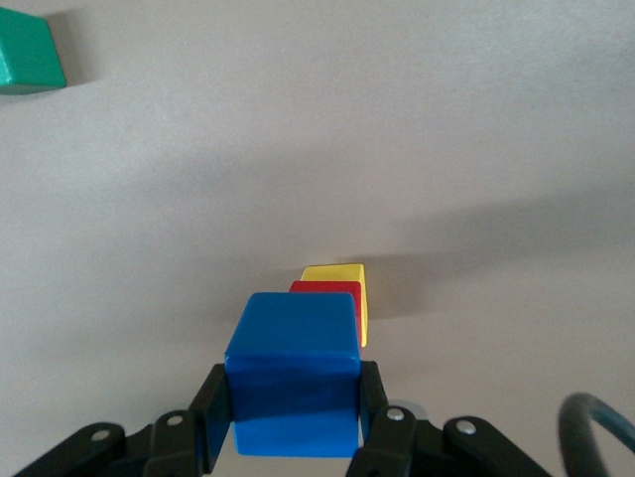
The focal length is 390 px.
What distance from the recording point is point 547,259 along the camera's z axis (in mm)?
299

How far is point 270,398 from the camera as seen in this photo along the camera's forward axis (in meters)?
0.144

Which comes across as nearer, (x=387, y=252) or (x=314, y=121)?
(x=314, y=121)

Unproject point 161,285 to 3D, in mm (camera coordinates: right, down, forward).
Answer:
(-147, 42, 356)

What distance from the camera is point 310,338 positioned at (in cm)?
14.9

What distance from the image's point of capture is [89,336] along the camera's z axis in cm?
38.9

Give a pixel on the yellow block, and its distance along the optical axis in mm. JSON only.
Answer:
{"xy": [337, 272], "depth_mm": 309}

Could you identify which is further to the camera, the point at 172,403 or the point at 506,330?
the point at 172,403

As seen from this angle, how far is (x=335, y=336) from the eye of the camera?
0.150 m

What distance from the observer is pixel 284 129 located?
29.3cm

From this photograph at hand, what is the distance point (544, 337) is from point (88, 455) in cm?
33.6

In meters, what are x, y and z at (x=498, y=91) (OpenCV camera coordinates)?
(0.124, -0.103, 0.265)

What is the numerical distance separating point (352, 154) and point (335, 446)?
205 mm

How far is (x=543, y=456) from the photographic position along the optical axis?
1.186 ft

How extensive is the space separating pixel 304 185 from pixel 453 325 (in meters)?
0.175

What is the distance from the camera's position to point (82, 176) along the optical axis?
328 millimetres

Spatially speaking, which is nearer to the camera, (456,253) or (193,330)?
(456,253)

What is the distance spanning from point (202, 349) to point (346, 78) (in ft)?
0.910

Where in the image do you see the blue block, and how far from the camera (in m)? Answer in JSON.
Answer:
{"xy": [295, 373], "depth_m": 0.141}
